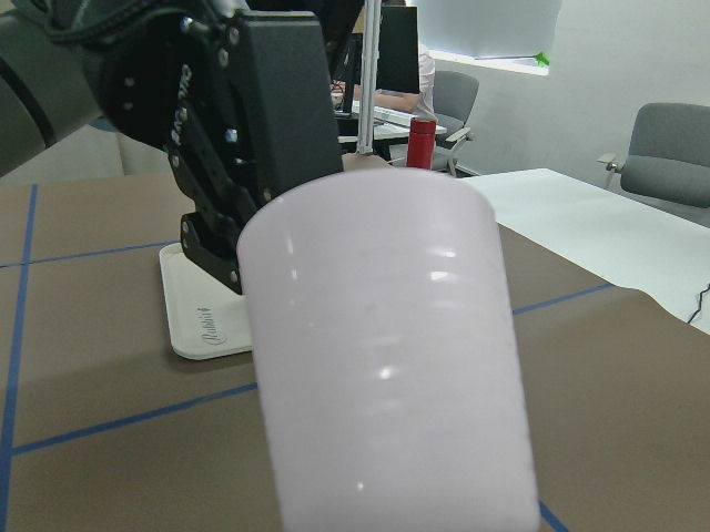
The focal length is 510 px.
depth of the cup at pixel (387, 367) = 12 centimeters
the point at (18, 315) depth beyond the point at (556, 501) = 21 centimeters
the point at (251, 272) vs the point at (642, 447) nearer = The point at (251, 272)
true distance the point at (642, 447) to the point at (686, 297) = 61 centimeters
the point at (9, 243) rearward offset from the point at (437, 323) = 70 centimeters
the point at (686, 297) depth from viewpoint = 98 centimeters
